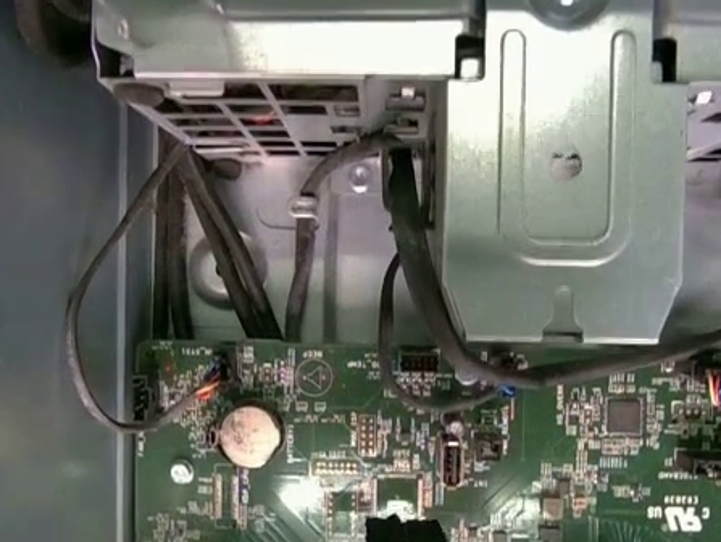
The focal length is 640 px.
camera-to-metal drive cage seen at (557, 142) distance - 127mm
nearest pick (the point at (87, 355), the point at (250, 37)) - the point at (250, 37)
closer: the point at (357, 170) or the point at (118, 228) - the point at (118, 228)
